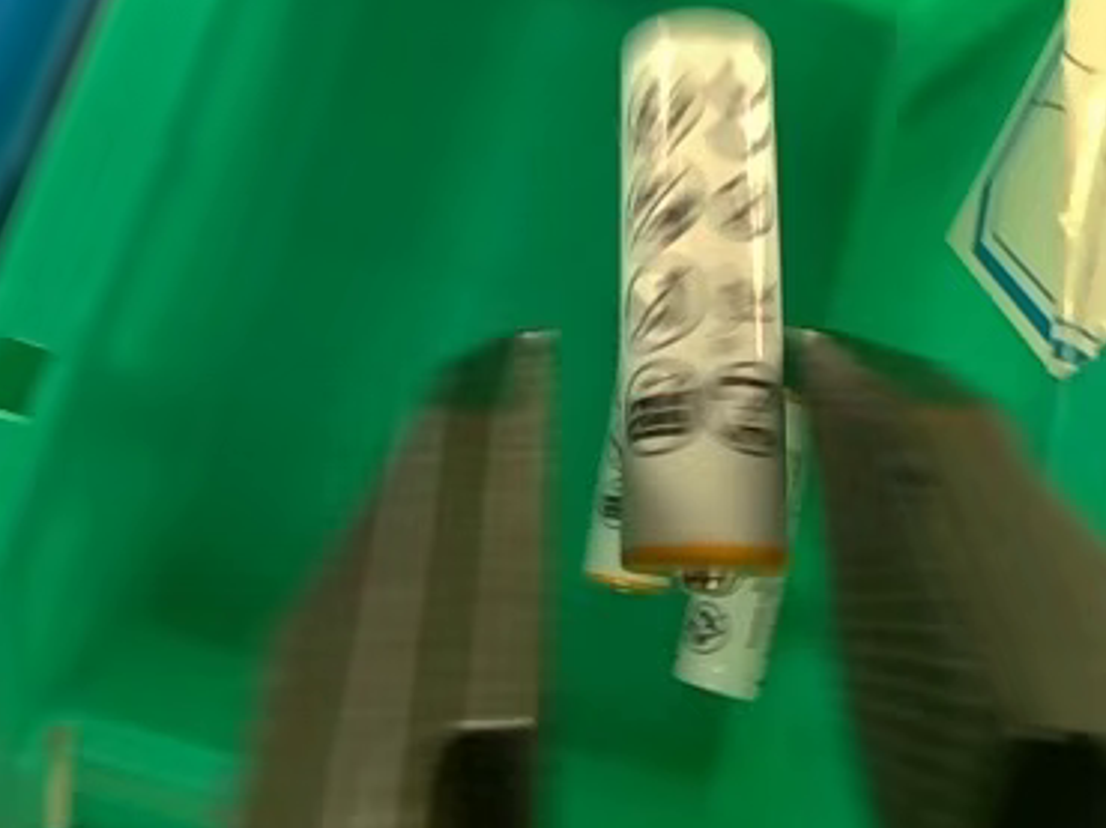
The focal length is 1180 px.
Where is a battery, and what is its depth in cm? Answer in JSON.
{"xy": [703, 422], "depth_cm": 10.0}
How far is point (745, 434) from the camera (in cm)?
9.9
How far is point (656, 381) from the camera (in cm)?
10.3
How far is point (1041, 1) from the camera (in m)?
0.169
